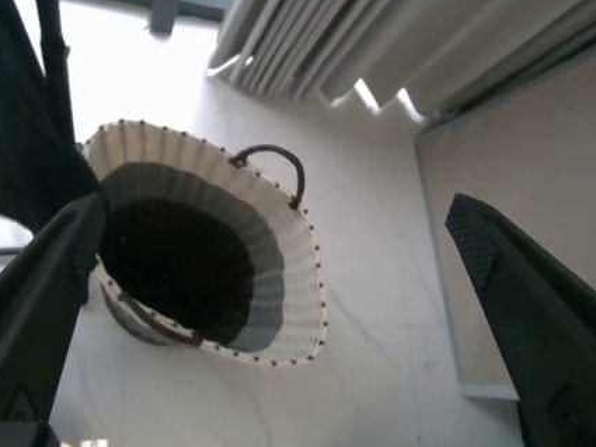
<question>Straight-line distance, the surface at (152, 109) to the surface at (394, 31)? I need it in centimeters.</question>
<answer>64.9cm.</answer>
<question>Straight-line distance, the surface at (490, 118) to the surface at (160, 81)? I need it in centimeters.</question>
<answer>93.8cm.</answer>
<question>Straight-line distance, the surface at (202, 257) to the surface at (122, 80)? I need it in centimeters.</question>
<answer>51.8cm.</answer>
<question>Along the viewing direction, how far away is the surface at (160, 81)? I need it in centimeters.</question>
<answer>119.0cm.</answer>
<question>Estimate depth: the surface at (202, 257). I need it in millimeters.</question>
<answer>1070mm.</answer>
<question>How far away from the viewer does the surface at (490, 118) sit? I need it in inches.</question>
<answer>53.5in.</answer>
